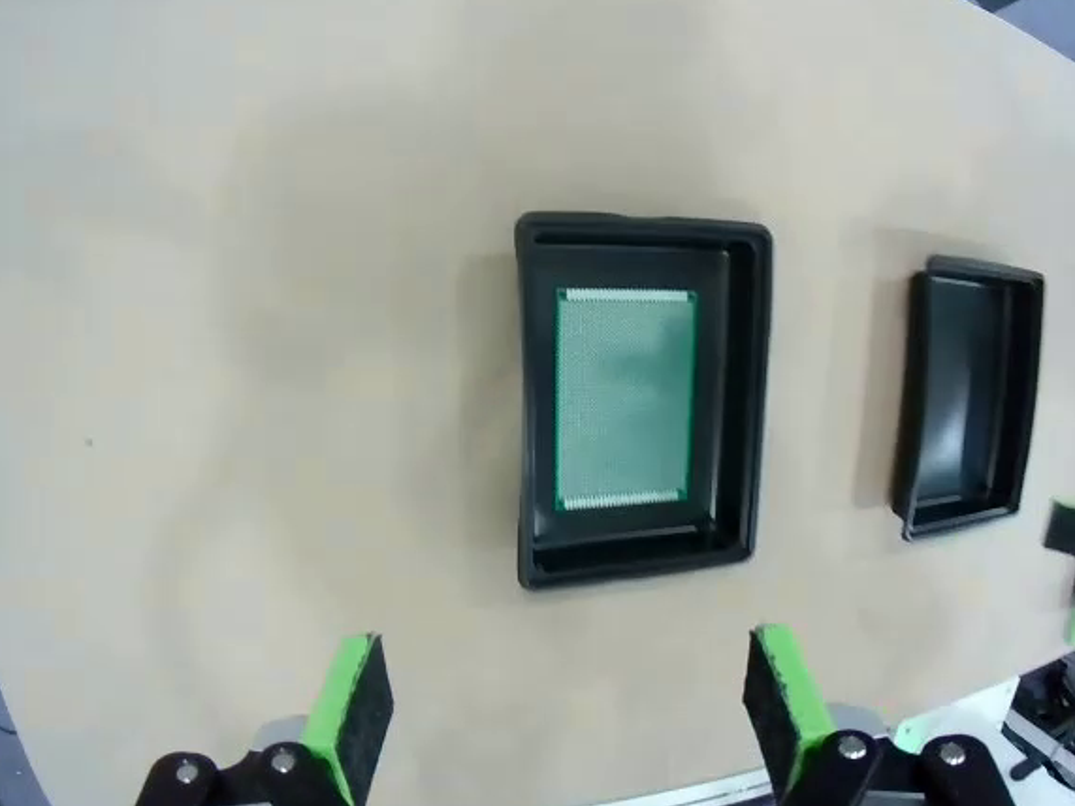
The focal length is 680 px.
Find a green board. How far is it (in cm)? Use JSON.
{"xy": [625, 396], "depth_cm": 37.0}
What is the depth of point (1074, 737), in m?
1.840
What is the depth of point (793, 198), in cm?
37.0
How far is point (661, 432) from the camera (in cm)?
38.0
